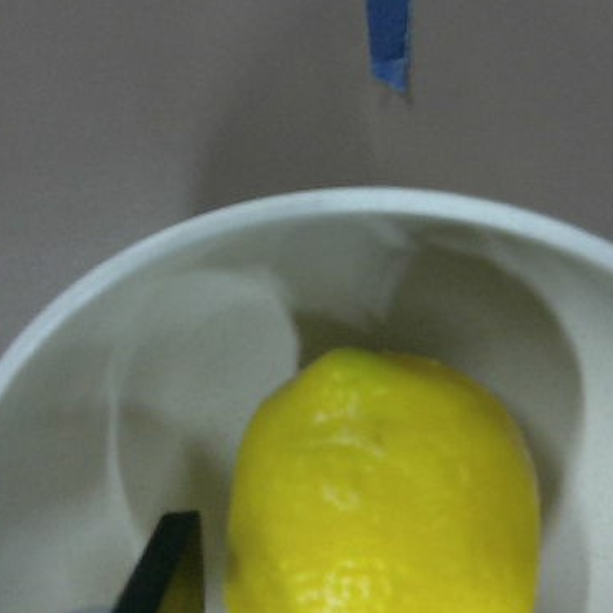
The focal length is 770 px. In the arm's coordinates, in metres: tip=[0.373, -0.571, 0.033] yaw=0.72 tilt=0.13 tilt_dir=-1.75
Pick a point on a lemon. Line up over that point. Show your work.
Lemon: pixel (384, 527)
Going straight down, the gripper lands at: (408, 532)
Gap right in the image ≈ -0.003 m
Gap up in the image ≈ 0.017 m
Image right, in the arm's axes = (cos(yaw), sin(yaw)) = (cos(0.72), sin(0.72)) = (0.752, 0.659)
Image up, in the arm's axes = (-sin(yaw), cos(yaw)) = (-0.659, 0.752)
Move = gap right * image right + gap up * image up = -0.003 * (0.752, 0.659) + 0.017 * (-0.659, 0.752) = (-0.013, 0.011) m
Goal = tip + move = (0.373, -0.571) + (-0.013, 0.011) = (0.360, -0.560) m
Length of the move = sqrt((-0.013)^2 + 0.011^2) = 0.017 m
Lined up already (within 0.02 m)? 0.017 < 0.02, so yes
